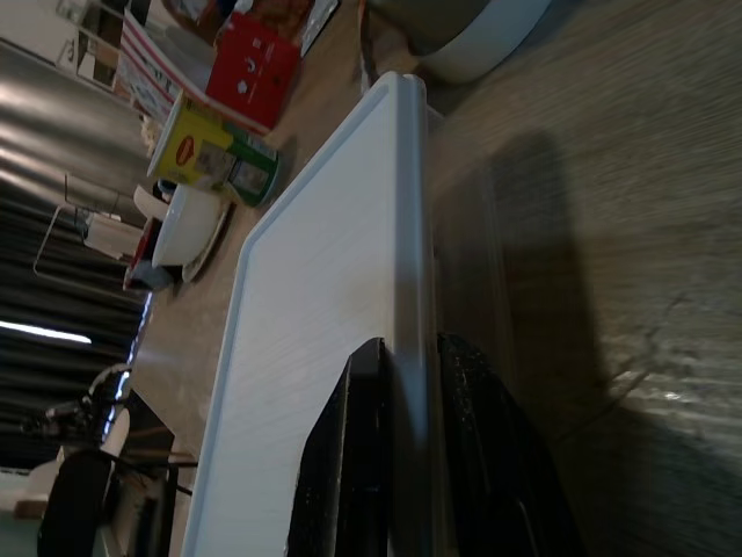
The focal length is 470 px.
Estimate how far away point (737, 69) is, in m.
0.114
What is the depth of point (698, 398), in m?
0.099
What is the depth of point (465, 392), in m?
0.082
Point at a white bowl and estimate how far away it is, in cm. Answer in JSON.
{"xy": [189, 225], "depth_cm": 59.0}
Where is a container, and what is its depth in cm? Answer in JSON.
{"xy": [204, 153], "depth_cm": 43.4}
